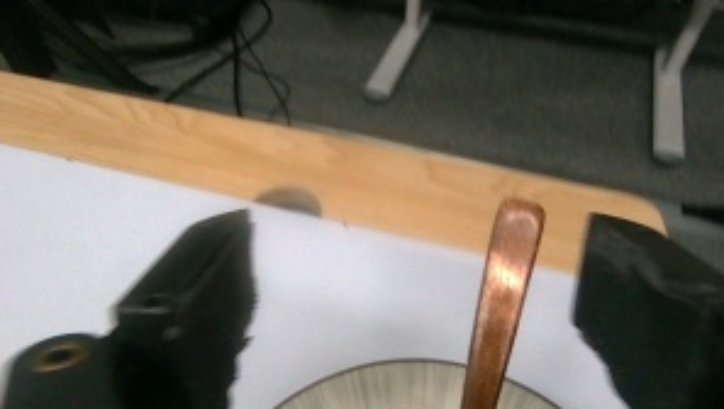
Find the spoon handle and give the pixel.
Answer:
(496,307)

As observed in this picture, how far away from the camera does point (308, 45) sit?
172.1 cm

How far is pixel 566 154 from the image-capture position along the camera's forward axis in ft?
4.572

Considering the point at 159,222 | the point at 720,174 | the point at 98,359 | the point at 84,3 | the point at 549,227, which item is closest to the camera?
the point at 98,359

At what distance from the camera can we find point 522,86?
1.586 meters

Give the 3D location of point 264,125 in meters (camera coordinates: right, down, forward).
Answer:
(-0.078, -0.063, 0.427)

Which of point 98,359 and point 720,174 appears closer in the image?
point 98,359

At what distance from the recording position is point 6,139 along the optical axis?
415 millimetres

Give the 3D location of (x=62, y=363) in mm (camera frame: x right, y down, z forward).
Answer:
(-36, 19, 62)

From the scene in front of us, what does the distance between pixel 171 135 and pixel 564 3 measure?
1882 millimetres

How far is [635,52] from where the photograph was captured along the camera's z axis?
5.662 feet

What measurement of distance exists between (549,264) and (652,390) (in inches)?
10.59

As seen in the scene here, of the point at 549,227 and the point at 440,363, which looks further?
the point at 549,227

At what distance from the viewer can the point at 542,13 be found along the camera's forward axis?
188.2 centimetres

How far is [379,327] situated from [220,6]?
5.310 ft

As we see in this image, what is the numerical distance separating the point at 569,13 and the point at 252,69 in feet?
3.698

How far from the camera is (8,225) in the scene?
1.068ft

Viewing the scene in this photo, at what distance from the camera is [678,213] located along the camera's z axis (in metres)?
1.255
